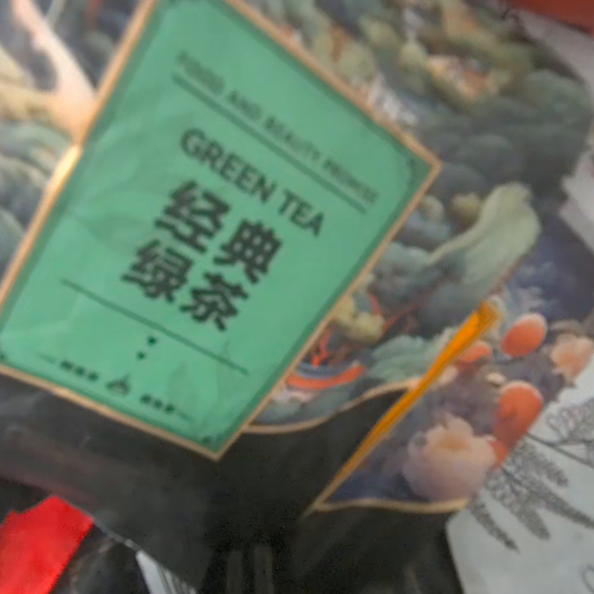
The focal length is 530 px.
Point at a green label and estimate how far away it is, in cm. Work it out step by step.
Position in the image: (240, 191)
Endpoints: (77, 160), (342, 294)
Apparent span = sqrt((342 - 77)^2 + (294 - 160)^2) = 297 px
Physical span ≈ 3.5 cm
Distance from the camera = focal length * physical span / apparent span = 530 * 3.5 / 297 = 6.2 cm
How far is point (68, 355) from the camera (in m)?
0.06
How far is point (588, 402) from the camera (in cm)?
9.2
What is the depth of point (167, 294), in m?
0.06
